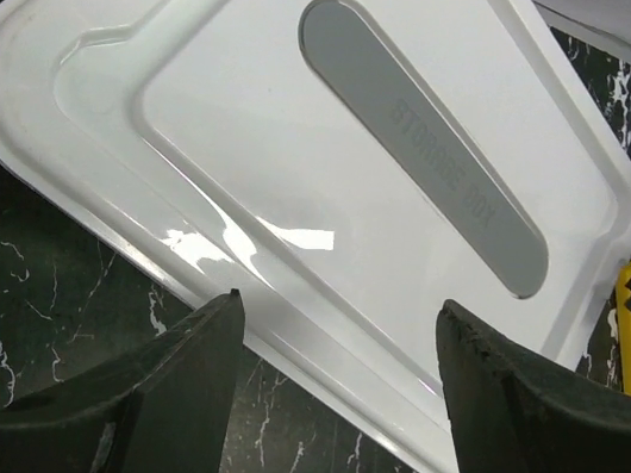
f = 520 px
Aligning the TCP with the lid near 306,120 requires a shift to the left.
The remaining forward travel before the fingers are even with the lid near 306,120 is 7 cm.
